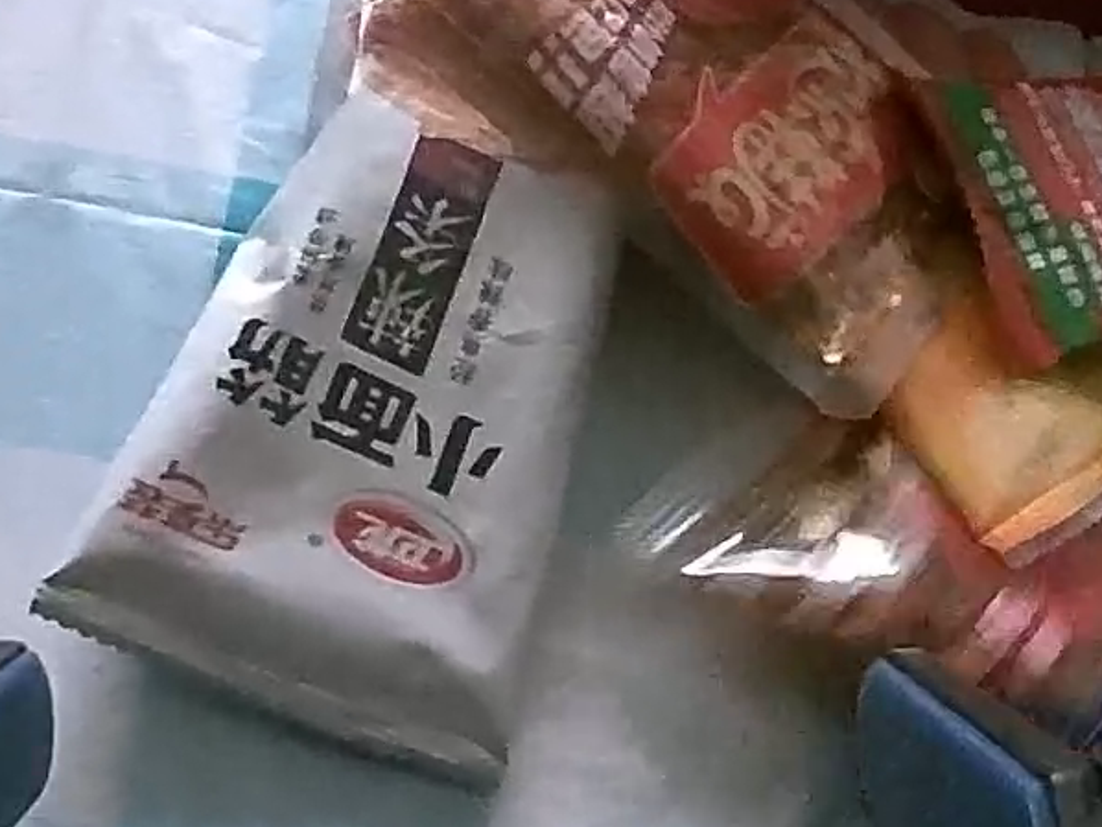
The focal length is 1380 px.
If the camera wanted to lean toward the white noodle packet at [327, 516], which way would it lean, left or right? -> left
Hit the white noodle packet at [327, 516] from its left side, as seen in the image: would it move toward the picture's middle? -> yes
